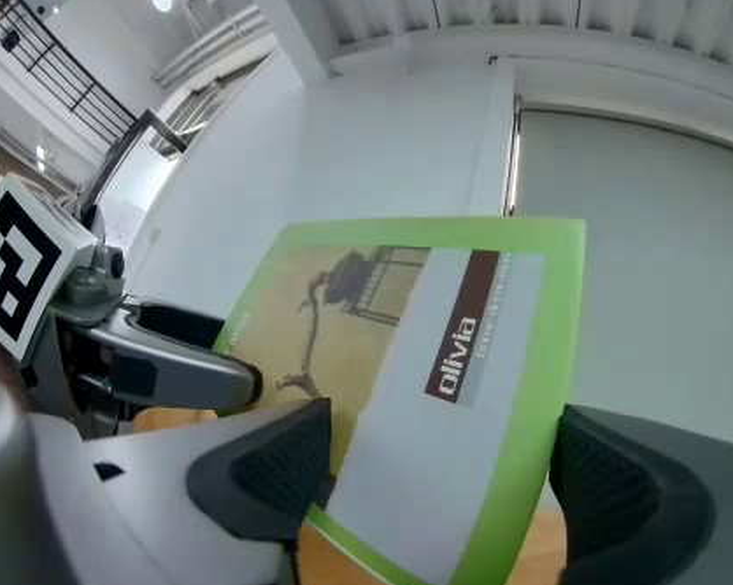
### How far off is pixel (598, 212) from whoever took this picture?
Approximately 65.3 cm.

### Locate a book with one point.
(434, 400)

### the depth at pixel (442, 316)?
Approximately 9.5 cm.

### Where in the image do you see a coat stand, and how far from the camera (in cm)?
The camera can't see the coat stand from here.

